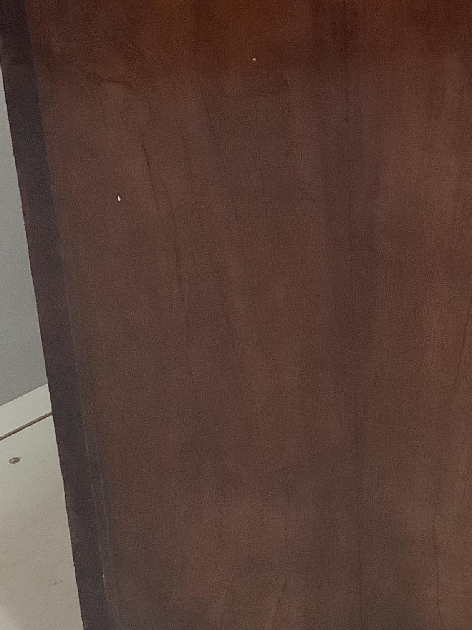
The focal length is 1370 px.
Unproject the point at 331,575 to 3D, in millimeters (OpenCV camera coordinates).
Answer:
(83, 226, 1201)

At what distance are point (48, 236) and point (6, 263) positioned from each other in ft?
2.12

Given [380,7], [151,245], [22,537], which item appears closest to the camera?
[380,7]

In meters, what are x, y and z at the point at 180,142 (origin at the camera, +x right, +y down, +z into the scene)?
(-0.04, -0.13, 1.04)

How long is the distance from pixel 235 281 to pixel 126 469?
0.25 metres

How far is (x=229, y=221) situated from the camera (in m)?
1.06

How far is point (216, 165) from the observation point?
103 centimetres

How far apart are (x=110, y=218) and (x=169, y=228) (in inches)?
2.1

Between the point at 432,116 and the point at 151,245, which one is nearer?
the point at 432,116

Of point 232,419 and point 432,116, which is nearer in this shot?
point 432,116

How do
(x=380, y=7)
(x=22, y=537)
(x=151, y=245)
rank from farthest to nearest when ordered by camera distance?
(x=22, y=537), (x=151, y=245), (x=380, y=7)

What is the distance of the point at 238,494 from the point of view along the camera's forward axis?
1.20 metres

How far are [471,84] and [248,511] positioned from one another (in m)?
0.47

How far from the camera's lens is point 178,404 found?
3.87 ft

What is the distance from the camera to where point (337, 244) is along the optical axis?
1021 millimetres

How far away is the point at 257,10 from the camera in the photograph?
3.11 ft

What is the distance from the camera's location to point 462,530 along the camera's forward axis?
43.6 inches

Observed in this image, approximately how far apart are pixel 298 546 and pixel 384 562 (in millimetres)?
80

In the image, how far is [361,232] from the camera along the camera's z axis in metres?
1.01

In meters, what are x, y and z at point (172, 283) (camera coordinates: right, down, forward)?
(-0.05, -0.03, 1.11)

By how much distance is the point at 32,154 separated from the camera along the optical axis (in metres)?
1.11

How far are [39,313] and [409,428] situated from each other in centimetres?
34
